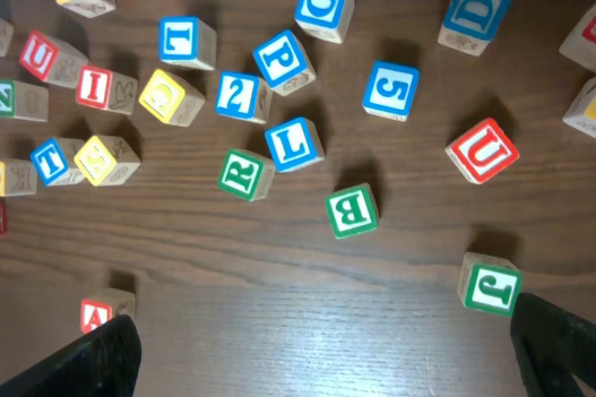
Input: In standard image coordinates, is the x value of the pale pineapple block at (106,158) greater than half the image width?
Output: no
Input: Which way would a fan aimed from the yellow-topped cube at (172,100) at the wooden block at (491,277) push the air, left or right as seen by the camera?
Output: right
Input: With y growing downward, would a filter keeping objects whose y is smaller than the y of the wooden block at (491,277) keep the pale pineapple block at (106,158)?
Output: yes
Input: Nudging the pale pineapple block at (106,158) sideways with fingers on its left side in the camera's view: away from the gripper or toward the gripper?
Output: toward the gripper
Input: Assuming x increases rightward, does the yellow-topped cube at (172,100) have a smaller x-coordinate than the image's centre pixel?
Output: yes
